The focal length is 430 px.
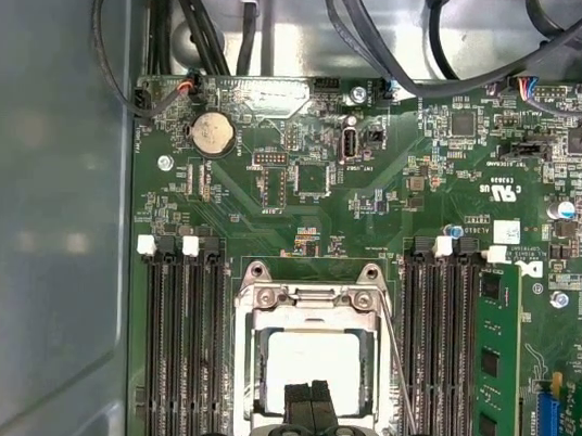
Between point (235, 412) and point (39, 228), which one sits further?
point (235, 412)

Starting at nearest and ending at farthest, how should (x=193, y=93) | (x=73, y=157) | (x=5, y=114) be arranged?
(x=5, y=114)
(x=73, y=157)
(x=193, y=93)

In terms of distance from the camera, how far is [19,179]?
4.99 inches

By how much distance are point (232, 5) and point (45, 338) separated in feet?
0.615

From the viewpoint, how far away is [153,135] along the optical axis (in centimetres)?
21.2

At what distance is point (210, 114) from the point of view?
207 millimetres

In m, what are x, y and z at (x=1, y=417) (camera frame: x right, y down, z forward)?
(-0.082, 0.057, 0.119)

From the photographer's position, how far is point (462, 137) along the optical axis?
0.214m

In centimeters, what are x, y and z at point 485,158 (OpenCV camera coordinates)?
(9.6, -2.9, 21.4)

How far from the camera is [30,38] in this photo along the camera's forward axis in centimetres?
13.2

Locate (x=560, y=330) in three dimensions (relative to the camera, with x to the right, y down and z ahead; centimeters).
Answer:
(13.2, 5.5, 21.0)

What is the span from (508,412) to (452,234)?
8.0 centimetres

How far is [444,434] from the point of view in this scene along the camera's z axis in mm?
206

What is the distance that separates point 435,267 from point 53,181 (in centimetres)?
16.6

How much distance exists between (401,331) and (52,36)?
0.620 feet

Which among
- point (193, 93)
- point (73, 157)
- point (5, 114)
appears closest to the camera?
point (5, 114)

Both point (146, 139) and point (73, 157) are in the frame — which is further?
point (146, 139)

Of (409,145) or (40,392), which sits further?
(409,145)

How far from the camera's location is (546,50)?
0.661 feet

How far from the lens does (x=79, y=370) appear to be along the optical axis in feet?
0.538

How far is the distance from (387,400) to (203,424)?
0.293ft

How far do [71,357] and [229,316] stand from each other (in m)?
0.073

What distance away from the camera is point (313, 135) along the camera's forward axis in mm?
213
